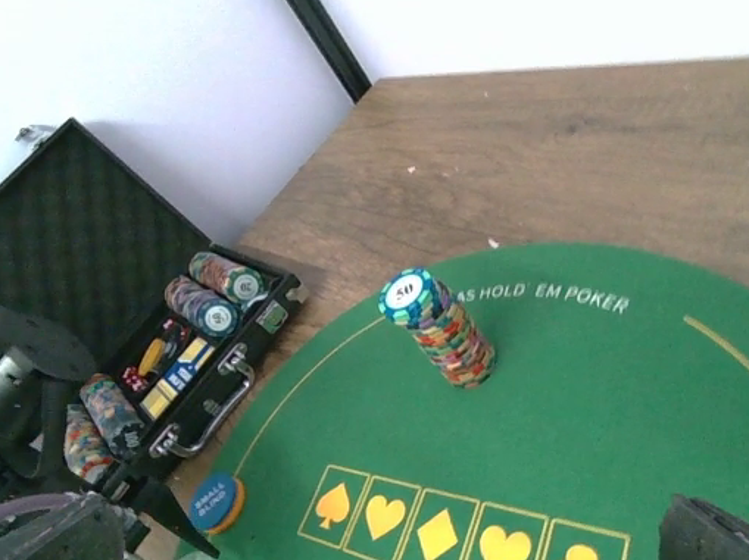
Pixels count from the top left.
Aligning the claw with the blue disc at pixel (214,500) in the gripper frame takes 146 mm to the left and 264 mm down.
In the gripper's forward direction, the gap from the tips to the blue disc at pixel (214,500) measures 297 mm.
